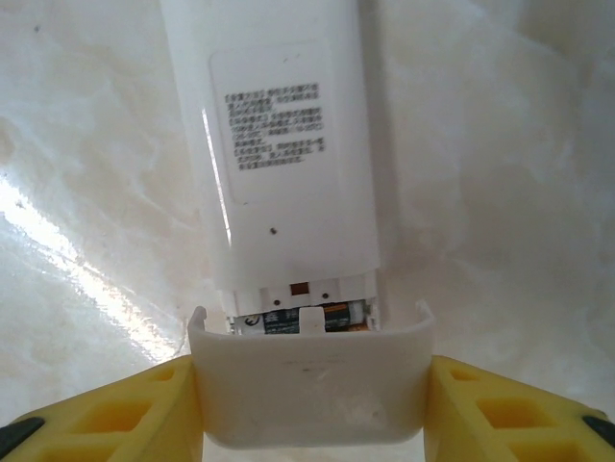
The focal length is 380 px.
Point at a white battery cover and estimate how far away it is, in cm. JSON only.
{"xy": [312, 386], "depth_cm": 8.3}
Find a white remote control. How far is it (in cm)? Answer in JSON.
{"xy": [289, 144], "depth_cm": 10.7}
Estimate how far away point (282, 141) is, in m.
0.106
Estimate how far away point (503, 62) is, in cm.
12.4
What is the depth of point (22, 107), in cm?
11.5
